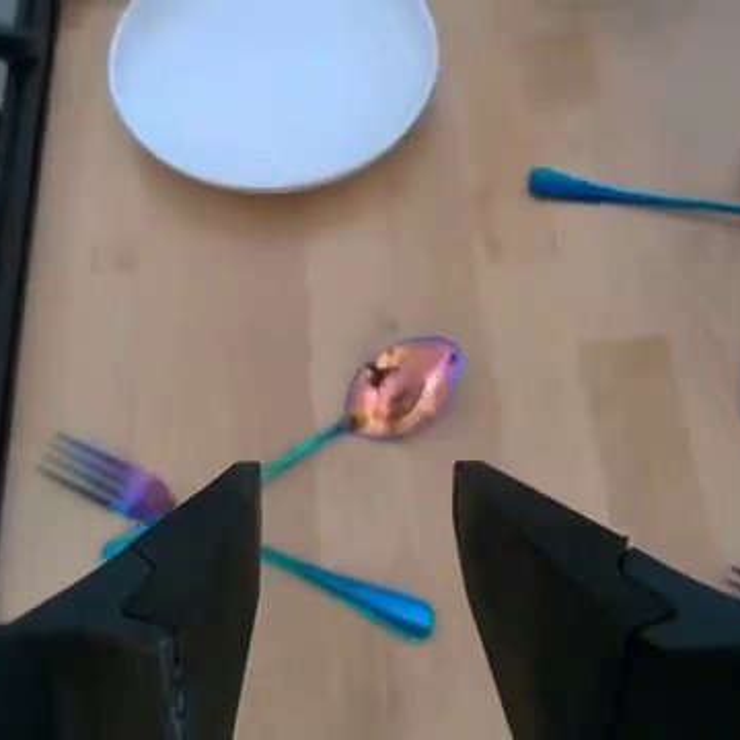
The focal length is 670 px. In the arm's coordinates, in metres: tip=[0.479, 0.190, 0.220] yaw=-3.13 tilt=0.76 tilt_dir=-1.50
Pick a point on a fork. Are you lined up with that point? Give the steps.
Fork: pixel (124, 488)
Going straight down, the gripper lands at: (363, 602)
Gap right in the picture ≈ -0.116 m
Gap up in the picture ≈ 0.055 m
Picture right, in the arm's axes = (cos(yaw), sin(yaw)) = (cos(-3.13), sin(-3.13)) = (-1.000, -0.012)
Picture up, in the arm's axes = (-sin(yaw), cos(yaw)) = (0.012, -1.000)
Move = gap right * picture right + gap up * picture up = -0.116 * (-1.000, -0.012) + 0.055 * (0.012, -1.000) = (0.117, -0.054) m
New position = tip + move = (0.479, 0.190) + (0.117, -0.054) = (0.596, 0.136) m
Length of the move = sqrt(0.117^2 + (-0.054)^2) = 0.129 m
Lined up (within 0.02 m)? 0.129 >= 0.02, so no
